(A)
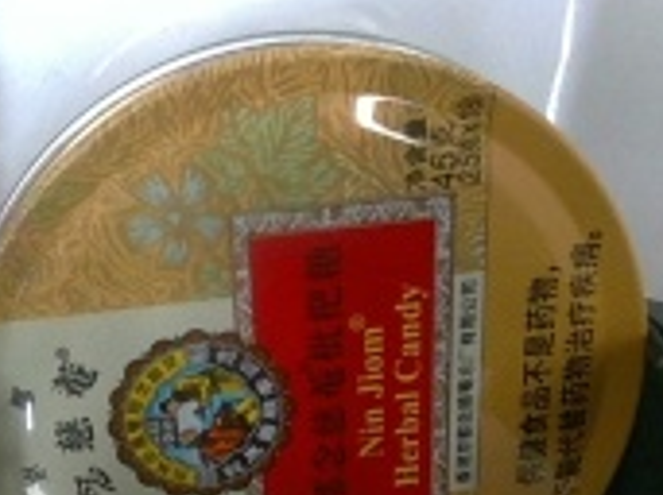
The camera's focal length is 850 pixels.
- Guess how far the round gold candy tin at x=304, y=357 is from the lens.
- 8.0 centimeters
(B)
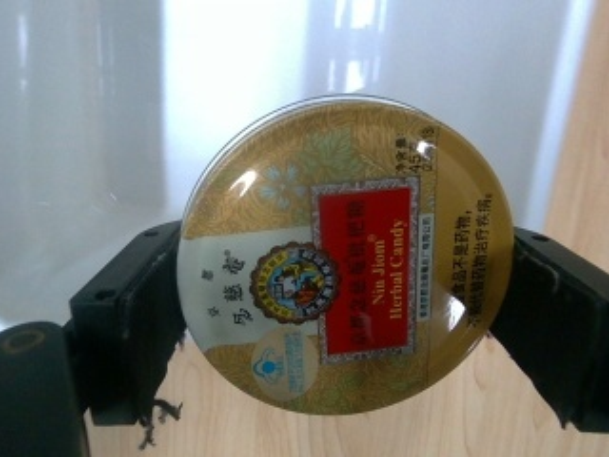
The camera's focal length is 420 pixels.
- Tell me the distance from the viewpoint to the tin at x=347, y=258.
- 8.0 centimeters
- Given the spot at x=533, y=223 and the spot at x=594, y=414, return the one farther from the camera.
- the spot at x=533, y=223
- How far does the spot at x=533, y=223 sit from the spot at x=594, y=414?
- 25.5 centimeters
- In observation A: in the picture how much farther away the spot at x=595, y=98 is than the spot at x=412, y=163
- 4.8 centimeters
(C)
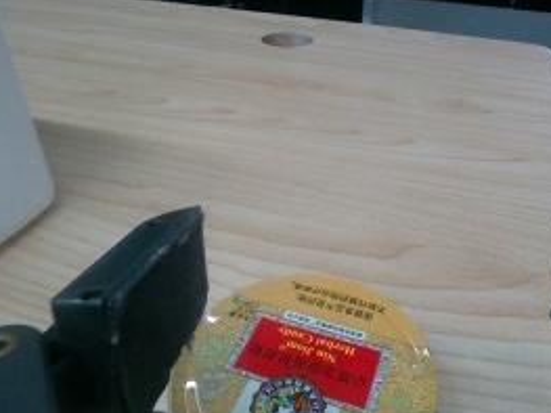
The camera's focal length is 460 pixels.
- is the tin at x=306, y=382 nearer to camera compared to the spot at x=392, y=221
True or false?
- true
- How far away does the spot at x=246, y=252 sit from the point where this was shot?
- 19.4 centimeters
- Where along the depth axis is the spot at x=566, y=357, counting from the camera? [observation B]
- 7.6 centimeters
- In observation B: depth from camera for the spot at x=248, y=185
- 7.5 centimeters
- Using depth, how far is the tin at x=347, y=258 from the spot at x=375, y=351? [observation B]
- 2.2 centimeters
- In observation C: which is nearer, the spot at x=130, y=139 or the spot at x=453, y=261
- the spot at x=453, y=261
